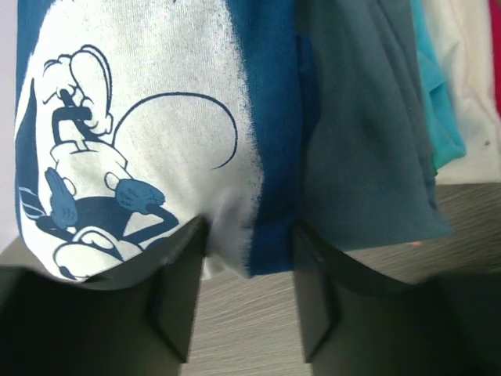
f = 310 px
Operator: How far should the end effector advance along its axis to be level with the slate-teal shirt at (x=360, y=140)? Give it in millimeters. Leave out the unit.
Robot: 13
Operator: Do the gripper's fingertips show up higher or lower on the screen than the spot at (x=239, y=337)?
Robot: higher
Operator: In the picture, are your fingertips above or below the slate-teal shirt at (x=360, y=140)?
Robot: below
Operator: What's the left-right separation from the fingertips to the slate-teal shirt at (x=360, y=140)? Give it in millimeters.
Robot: right by 47
